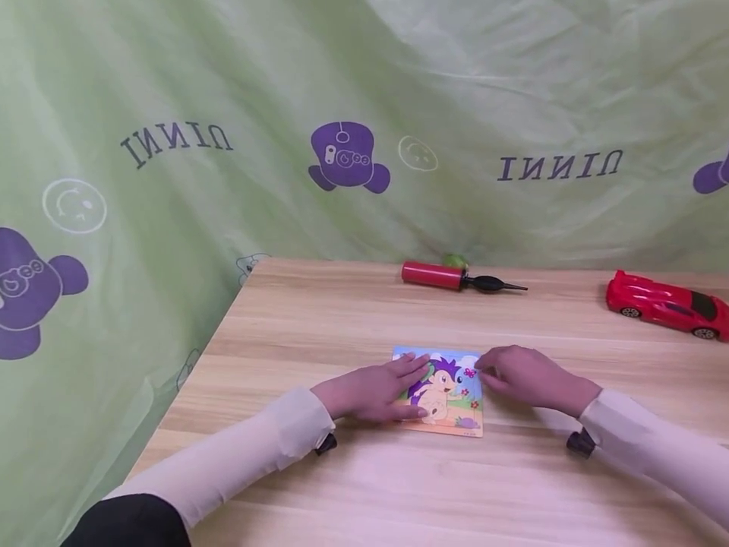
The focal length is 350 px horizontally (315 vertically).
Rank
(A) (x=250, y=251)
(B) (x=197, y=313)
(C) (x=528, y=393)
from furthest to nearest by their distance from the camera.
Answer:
1. (A) (x=250, y=251)
2. (B) (x=197, y=313)
3. (C) (x=528, y=393)

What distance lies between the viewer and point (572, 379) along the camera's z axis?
408 mm

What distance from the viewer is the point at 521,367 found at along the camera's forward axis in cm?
43.7

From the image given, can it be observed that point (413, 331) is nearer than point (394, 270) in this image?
Yes

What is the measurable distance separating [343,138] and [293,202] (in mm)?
194

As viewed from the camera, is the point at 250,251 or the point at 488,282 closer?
the point at 488,282

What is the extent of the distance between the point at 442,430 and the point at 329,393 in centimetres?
18.0

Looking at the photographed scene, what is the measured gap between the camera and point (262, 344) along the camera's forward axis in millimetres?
660

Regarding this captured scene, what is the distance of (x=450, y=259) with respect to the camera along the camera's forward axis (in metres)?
0.720

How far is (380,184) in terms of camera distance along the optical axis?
2.023 ft

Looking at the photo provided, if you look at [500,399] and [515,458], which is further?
[500,399]

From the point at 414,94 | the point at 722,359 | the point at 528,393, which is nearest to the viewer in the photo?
the point at 528,393

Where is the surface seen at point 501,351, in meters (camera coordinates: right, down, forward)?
(0.190, 0.119, 0.472)

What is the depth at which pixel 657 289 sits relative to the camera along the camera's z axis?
0.575 m

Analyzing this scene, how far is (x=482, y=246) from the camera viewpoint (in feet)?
2.251

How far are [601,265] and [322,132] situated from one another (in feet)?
1.902

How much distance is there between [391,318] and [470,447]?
0.899 ft

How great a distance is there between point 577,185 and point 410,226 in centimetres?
30.0

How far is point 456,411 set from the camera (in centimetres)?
51.9

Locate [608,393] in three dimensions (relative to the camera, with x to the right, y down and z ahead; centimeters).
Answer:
(28.1, 15.2, 38.0)

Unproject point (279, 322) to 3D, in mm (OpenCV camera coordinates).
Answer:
(-160, 104, 694)

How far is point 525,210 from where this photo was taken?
57.4 cm

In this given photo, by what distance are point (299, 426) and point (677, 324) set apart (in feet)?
2.057
